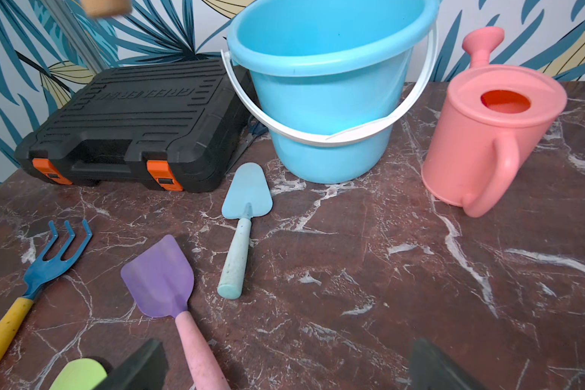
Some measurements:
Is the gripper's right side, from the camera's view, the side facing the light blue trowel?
no
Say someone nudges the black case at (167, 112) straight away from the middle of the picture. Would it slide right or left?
left
